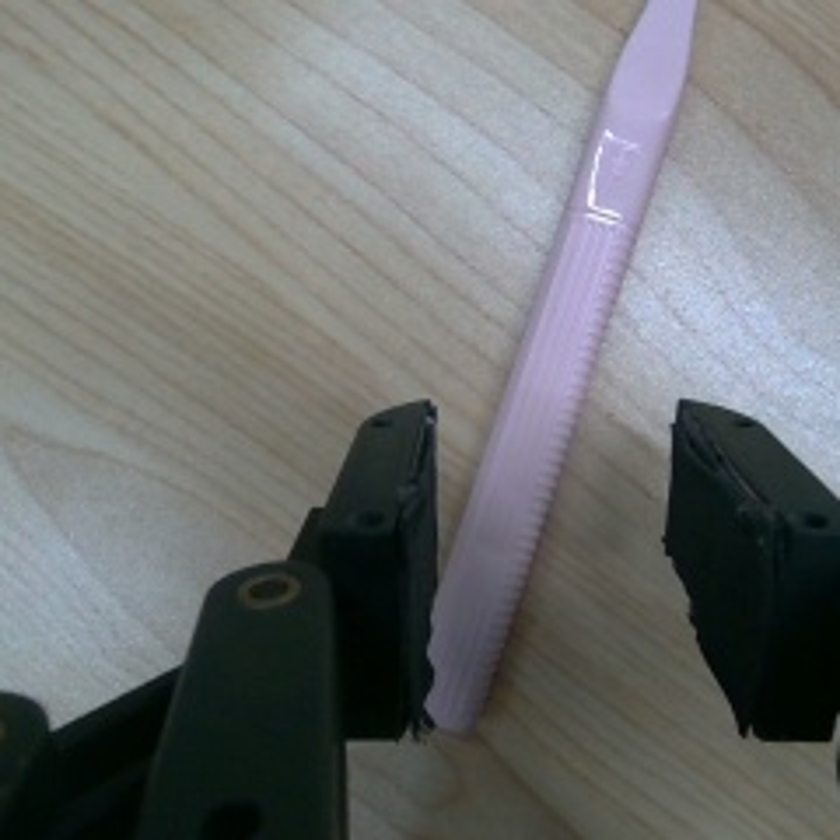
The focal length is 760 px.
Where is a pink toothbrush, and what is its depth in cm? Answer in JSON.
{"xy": [488, 568], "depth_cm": 12.8}
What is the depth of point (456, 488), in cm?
13.0
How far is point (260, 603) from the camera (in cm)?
6.7
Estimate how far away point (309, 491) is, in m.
0.132
